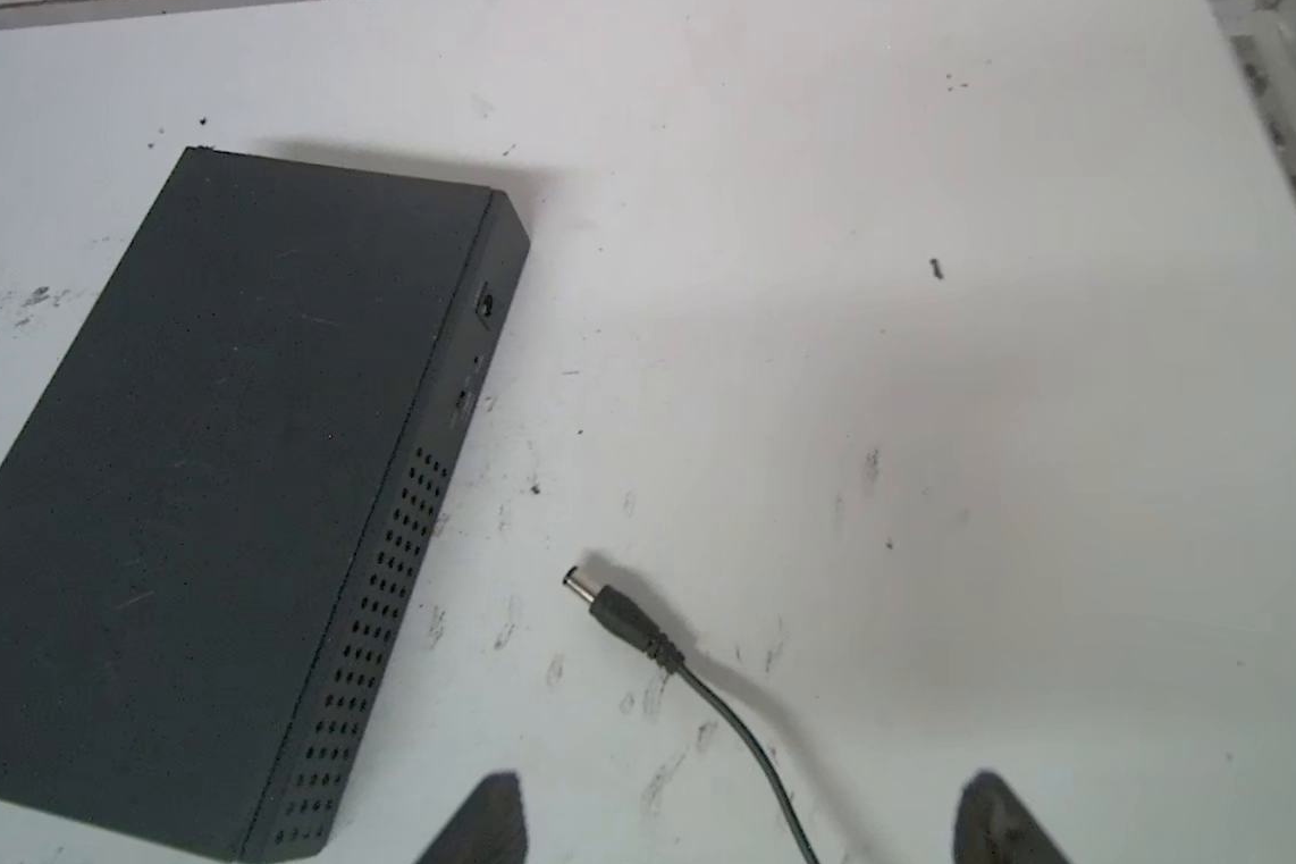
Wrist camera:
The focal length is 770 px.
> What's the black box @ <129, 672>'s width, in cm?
roughly 11 centimeters
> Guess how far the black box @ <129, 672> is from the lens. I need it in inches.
7 inches from the camera.
